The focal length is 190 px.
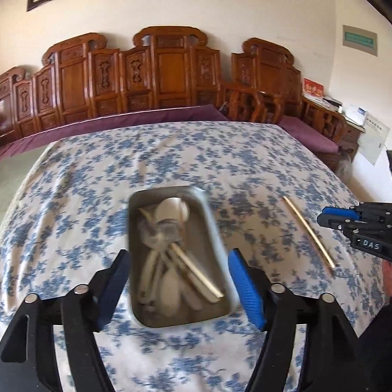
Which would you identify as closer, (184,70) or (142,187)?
(142,187)

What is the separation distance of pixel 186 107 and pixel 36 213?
1.126m

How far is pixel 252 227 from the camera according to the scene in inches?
12.67

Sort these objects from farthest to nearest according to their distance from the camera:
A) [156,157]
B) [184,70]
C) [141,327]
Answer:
[184,70] > [156,157] > [141,327]

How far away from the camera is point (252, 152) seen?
0.533 meters

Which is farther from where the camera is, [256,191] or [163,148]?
[163,148]

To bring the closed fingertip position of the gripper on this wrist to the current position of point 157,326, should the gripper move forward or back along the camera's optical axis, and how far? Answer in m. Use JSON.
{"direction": "forward", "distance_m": 0.058}

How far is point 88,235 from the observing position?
0.907 ft

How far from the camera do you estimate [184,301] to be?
0.214 m

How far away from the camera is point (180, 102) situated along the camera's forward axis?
46.93 inches

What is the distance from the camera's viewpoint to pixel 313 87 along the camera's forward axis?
128.6cm

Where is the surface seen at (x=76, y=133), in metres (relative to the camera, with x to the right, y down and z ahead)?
(-0.689, -0.381, 0.875)

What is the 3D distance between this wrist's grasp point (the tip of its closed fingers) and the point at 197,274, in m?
0.111

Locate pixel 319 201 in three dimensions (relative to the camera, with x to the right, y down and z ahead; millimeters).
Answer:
(316, 8, 396)

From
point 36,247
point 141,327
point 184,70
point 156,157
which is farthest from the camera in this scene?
point 184,70

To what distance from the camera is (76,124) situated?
0.987 m

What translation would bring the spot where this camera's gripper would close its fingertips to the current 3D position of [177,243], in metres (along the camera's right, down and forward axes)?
(-0.016, 0.026, 0.129)

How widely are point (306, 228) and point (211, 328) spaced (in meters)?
0.267

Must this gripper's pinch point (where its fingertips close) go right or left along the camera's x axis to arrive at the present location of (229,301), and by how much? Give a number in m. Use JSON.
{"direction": "right", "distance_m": 0.059}

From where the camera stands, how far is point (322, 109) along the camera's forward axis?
112.3 centimetres

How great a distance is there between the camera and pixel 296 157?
553 mm

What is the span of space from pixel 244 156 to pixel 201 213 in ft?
0.896

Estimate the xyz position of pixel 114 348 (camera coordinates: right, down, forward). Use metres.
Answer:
(-0.096, 0.187, 0.153)

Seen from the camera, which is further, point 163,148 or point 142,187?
point 163,148

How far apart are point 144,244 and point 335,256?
36.3 cm

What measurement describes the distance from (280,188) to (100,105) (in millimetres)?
1231

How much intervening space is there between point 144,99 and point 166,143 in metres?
0.822
